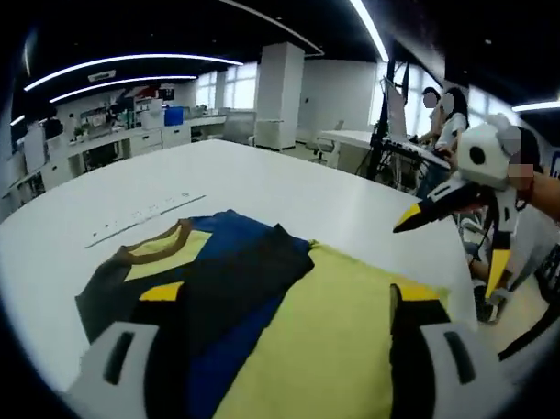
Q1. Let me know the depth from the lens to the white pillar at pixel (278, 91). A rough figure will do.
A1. 384 cm

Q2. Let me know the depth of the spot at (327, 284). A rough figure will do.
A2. 23 cm

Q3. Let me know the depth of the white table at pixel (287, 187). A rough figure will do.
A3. 49 cm

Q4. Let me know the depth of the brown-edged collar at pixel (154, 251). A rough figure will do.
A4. 24 cm

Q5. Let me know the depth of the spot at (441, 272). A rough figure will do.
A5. 23 cm

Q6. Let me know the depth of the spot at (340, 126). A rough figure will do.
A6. 292 cm

